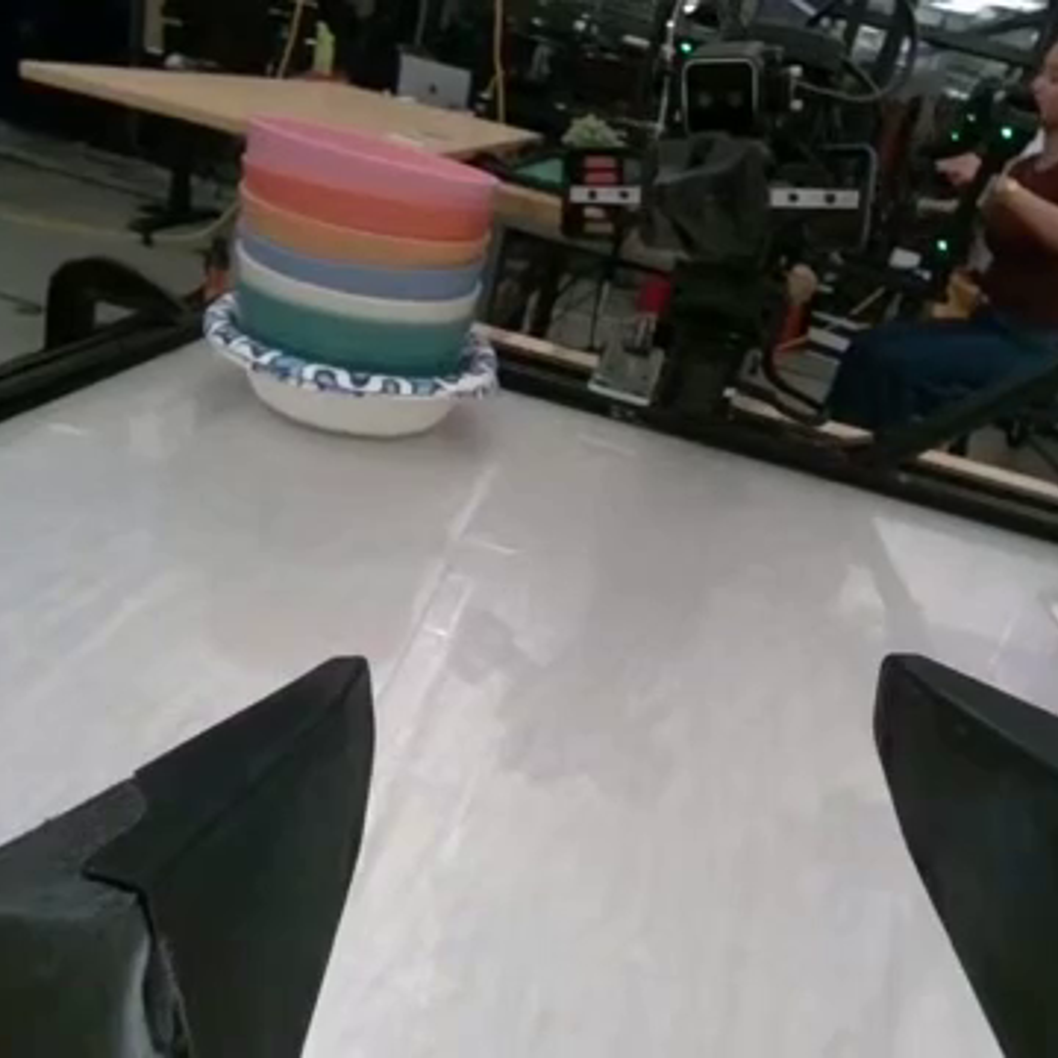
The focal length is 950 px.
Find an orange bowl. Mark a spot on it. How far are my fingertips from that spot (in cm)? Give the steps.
Where the fingertips would meet: at (624, 703), depth ≈ 11.0 cm
Orange bowl: at (310, 236), depth ≈ 52.2 cm
Forward = object depth - fingertip depth = 52.2 - 11.0 = 41.2 cm
Right of the fingertips ≈ -13.4 cm
Down from the fingertips ≈ -18.4 cm
Straight-line distance = √(forward² + right² + down²) = √(41.2² + (-13.4)² + (-18.4)²) = 47.1 cm
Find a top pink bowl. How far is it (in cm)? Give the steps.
Pixel: (330, 157)
Edges: (247, 139), (492, 188)
Apparent size = √((492 - 247)² + (188 - 139)²) = 250 px
True size ≈ 14.0 cm
Distance from the camera = focal length × true size / apparent size = 950 × 14.0 / 250 = 53.2 cm
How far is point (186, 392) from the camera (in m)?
0.609
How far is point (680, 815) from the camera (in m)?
0.368
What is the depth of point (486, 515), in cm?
55.4
